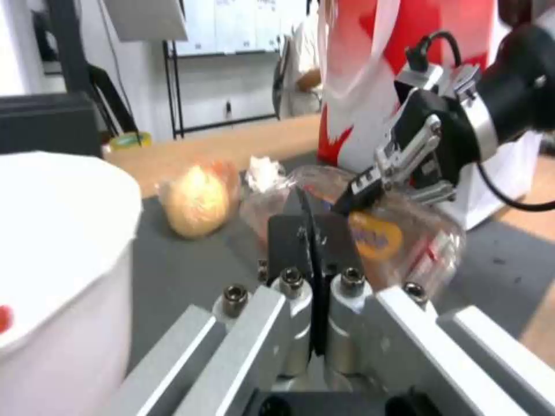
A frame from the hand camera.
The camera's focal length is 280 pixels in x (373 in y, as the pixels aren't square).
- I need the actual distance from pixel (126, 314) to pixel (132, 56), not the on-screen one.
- 105.8 in
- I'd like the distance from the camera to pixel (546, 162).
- 21.4 in
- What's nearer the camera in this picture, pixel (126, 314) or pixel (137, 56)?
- Pixel (126, 314)
